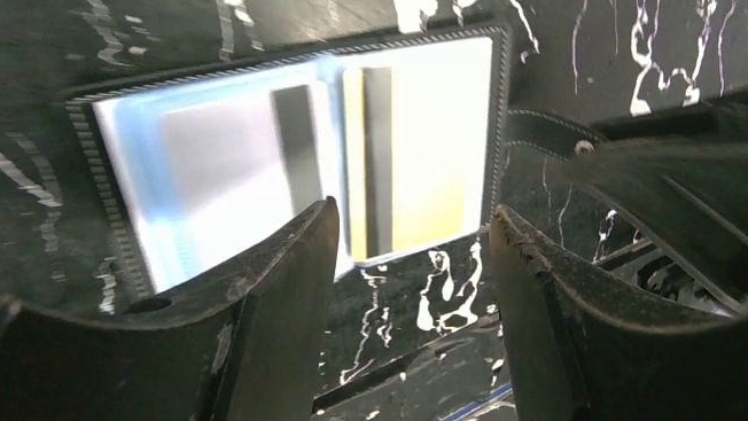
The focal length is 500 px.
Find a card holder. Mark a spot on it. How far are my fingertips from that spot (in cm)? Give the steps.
Where the fingertips would meet: at (410, 209), depth ≈ 14.9 cm
Card holder: at (360, 122), depth ≈ 18.5 cm
Forward = object depth - fingertip depth = 18.5 - 14.9 = 3.6 cm
Right of the fingertips ≈ -1.9 cm
Down from the fingertips ≈ -2.8 cm
Distance = √(forward² + right² + down²) = √(3.6² + (-1.9)² + (-2.8)²) = 4.9 cm
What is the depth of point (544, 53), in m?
0.23
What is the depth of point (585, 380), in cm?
6.4
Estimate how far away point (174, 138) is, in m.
0.16
